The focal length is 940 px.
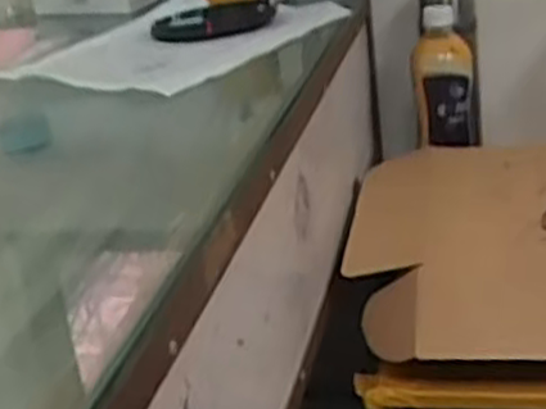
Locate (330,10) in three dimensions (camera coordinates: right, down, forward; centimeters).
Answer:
(5.6, -18.9, 90.6)

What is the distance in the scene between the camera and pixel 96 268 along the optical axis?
1446 millimetres

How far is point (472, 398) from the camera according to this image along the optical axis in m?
0.706

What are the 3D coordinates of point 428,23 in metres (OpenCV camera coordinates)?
(0.163, -0.190, 0.976)

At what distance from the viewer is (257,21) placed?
2.966 ft

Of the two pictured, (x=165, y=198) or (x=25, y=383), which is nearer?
(x=165, y=198)

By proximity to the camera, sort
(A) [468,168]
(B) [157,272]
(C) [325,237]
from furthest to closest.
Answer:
(B) [157,272], (A) [468,168], (C) [325,237]

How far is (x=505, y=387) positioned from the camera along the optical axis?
0.694m

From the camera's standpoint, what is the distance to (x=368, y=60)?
1.043 meters

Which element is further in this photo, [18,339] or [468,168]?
[18,339]

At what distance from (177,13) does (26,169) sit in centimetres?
40.0

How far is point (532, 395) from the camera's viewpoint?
694mm

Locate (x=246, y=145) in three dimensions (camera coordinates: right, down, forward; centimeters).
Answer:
(-3.2, -7.1, 112.2)

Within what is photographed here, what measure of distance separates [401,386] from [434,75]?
39.8cm

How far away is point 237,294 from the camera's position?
2.281ft

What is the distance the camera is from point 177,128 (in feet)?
3.581

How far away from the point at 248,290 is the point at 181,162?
0.506m

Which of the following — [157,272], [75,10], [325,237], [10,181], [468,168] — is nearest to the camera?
[325,237]

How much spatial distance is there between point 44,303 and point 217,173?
1.117ft

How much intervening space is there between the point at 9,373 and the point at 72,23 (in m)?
0.604

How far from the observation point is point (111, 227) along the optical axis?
1375 millimetres

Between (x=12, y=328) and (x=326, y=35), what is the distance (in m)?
0.700

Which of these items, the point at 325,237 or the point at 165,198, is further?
the point at 165,198
